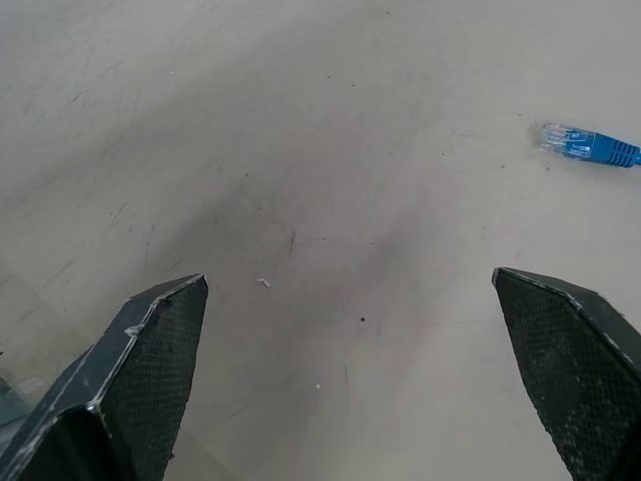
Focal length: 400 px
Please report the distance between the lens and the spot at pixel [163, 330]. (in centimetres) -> 7.5
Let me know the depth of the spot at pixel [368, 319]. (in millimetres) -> 134
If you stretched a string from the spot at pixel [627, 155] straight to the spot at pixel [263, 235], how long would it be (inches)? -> 6.4
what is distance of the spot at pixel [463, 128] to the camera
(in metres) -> 0.175
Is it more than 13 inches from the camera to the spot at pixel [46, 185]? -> No.
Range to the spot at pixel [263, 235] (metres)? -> 0.145
